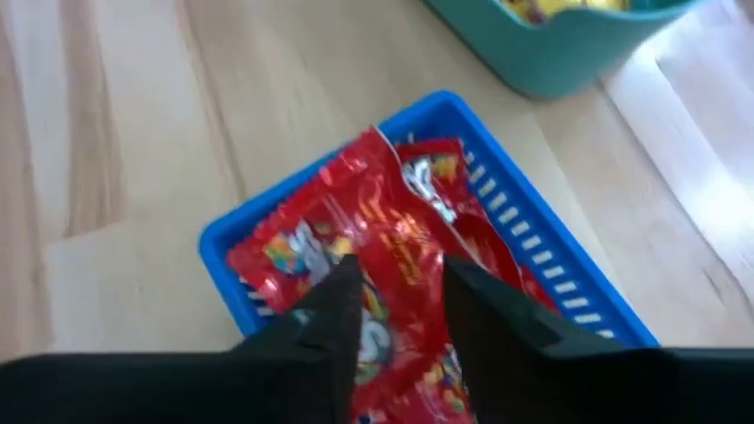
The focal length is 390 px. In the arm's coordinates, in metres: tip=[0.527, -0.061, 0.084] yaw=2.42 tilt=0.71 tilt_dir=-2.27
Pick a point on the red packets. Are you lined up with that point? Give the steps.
Red packets: pixel (401, 254)
Spot straight below the gripper: (408, 282)
Offset right in the image ≈ -0.002 m
Offset up in the image ≈ 0.009 m
Image right, in the arm's axes = (cos(yaw), sin(yaw)) = (cos(2.42), sin(2.42)) = (-0.751, 0.661)
Image up, in the arm's axes = (-sin(yaw), cos(yaw)) = (-0.661, -0.751)
Move = offset right × image right + offset up × image up = -0.002 × (-0.751, 0.661) + 0.009 × (-0.661, -0.751) = (-0.004, -0.008) m
Goal = tip + move = (0.527, -0.061) + (-0.004, -0.008) = (0.523, -0.069) m
Distance to move = √((-0.004)² + (-0.008)²) = 0.009 m
Lined up (within 0.02 m)? 0.009 < 0.02, so yes
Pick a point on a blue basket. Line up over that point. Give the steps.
Blue basket: pixel (560, 277)
Spot straight below the gripper: (408, 282)
Offset right in the image ≈ 0.060 m
Offset up in the image ≈ 0.006 m
Image right, in the arm's axes = (cos(yaw), sin(yaw)) = (cos(2.42), sin(2.42)) = (-0.751, 0.661)
Image up, in the arm's axes = (-sin(yaw), cos(yaw)) = (-0.661, -0.751)
Move = offset right × image right + offset up × image up = 0.060 × (-0.751, 0.661) + 0.006 × (-0.661, -0.751) = (-0.049, 0.035) m
Goal = tip + move = (0.527, -0.061) + (-0.049, 0.035) = (0.478, -0.026) m
Distance to move = √((-0.049)² + 0.035²) = 0.060 m
Lined up already (within 0.02 m)? 0.060 ≥ 0.02, so no
